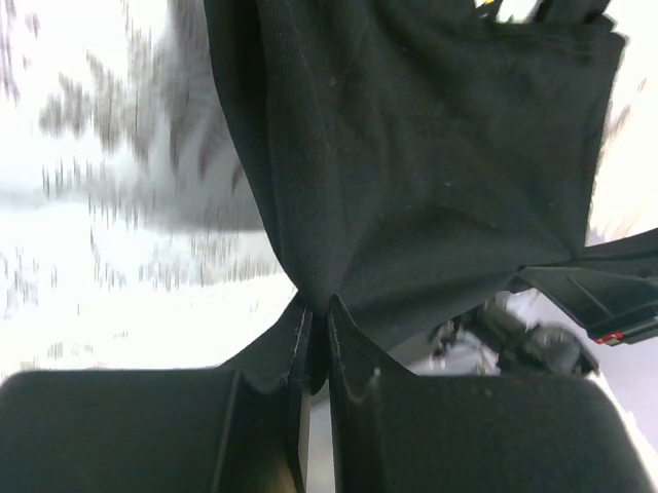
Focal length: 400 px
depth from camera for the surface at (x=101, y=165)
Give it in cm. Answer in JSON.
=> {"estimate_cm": 14.8}
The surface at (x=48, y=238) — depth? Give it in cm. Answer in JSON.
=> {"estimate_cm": 15.2}
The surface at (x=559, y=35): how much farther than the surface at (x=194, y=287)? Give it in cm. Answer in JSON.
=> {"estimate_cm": 4.7}
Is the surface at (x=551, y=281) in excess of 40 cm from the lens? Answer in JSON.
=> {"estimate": false}
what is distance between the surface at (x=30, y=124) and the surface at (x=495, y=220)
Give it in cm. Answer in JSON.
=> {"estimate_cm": 26.5}
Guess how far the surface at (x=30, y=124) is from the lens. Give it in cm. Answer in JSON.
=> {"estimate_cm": 12.7}
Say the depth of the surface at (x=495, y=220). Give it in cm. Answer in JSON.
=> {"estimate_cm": 28.1}
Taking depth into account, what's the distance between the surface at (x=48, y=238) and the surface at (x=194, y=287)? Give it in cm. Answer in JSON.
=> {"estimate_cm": 7.7}
